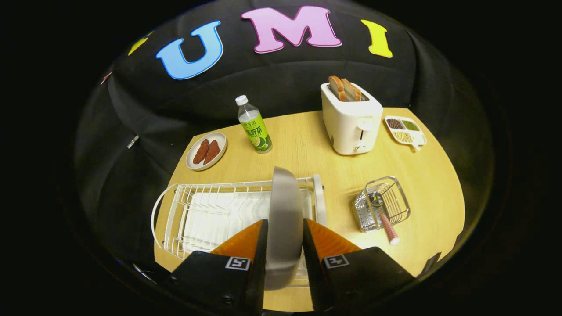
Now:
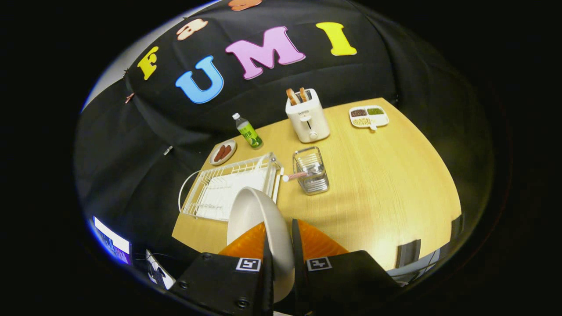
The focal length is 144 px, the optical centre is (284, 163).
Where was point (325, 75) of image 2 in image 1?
[356, 70]
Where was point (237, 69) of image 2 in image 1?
[249, 38]
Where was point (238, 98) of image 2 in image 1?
[238, 76]
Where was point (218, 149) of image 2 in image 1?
[198, 144]
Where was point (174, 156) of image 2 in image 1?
[141, 150]
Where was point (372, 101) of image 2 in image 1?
[401, 111]
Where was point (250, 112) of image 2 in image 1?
[251, 96]
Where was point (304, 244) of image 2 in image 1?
on the gripper
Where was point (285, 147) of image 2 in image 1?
[310, 157]
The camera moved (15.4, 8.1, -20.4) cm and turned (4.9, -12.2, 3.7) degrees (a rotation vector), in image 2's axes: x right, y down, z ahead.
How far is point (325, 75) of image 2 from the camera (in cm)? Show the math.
Same point in image 1: (356, 70)
Lens distortion: too large to triangulate
Depth ≈ 60.3 cm
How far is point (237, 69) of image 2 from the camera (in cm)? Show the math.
Same point in image 1: (249, 38)
Lens distortion: too large to triangulate
Depth ≈ 56.1 cm
